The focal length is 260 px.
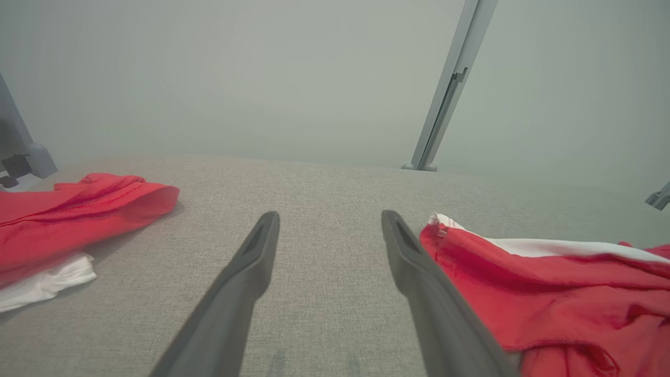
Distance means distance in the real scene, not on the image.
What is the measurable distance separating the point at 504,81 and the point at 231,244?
738 millimetres

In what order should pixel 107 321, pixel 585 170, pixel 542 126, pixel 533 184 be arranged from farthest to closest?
1. pixel 585 170
2. pixel 542 126
3. pixel 533 184
4. pixel 107 321

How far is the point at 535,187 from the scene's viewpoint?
452 millimetres

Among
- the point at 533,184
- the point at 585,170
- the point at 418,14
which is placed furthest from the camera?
the point at 585,170

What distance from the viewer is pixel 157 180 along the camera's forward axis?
0.312m

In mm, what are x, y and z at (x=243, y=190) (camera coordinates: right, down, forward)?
(-112, -13, 312)

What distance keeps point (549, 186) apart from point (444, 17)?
40.9cm

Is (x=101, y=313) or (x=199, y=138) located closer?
(x=101, y=313)

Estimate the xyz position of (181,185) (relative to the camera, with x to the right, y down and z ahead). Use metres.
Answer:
(-0.185, -0.019, 0.307)

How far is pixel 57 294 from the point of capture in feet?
0.585

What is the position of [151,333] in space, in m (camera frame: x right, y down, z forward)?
(-0.124, 0.089, 0.168)

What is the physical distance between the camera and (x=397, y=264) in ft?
0.280

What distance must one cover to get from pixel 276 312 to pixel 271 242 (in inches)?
4.85

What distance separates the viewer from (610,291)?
199 mm

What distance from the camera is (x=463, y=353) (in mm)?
55

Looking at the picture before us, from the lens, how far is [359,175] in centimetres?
39.4

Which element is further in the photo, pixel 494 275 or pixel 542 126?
pixel 542 126

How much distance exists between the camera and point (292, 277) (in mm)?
218

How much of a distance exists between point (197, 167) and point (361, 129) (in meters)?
0.427

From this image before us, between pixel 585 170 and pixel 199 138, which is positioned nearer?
pixel 199 138

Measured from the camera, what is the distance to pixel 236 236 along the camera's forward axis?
0.246m

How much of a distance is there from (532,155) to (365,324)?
0.843 m

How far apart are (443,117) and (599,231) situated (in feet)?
1.423
